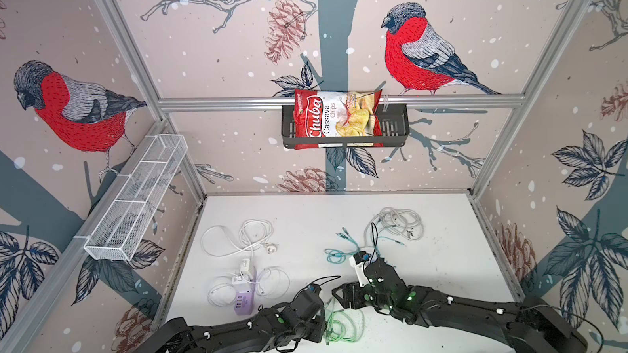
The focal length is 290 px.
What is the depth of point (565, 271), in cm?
81.3
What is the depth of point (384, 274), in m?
0.644
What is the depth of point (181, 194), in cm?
115.1
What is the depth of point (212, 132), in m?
1.085
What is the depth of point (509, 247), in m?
1.078
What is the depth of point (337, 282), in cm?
78.5
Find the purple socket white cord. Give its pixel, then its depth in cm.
(255, 234), 110.3 cm
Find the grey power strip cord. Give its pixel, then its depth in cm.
(406, 223), 113.2 cm
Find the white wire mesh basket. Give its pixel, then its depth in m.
(119, 228), 0.727 m
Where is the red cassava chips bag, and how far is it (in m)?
(317, 113), 0.908 m
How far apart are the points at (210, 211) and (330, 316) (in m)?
0.686
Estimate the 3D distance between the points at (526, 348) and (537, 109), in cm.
85.2
